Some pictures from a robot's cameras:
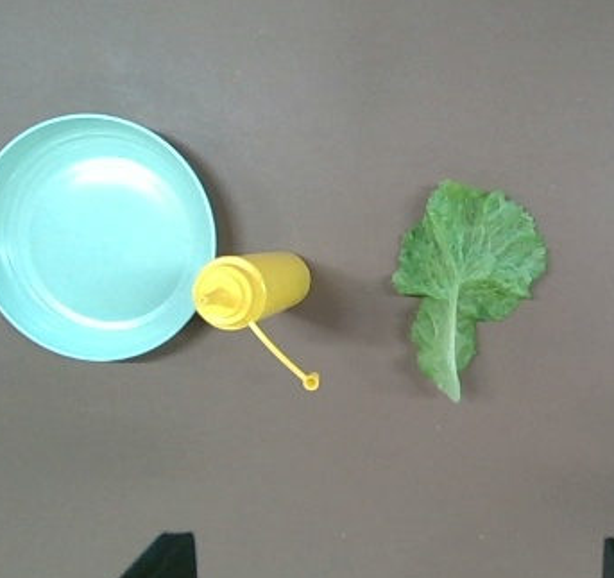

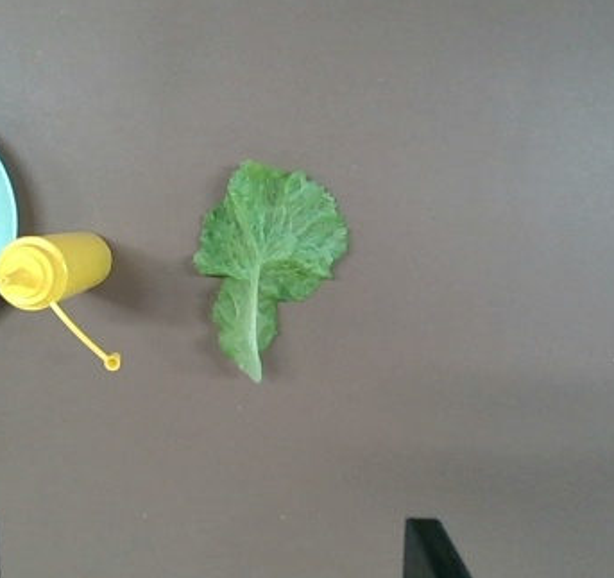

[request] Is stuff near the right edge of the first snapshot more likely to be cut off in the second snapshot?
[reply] no
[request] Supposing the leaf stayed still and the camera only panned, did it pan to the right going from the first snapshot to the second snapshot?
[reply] yes
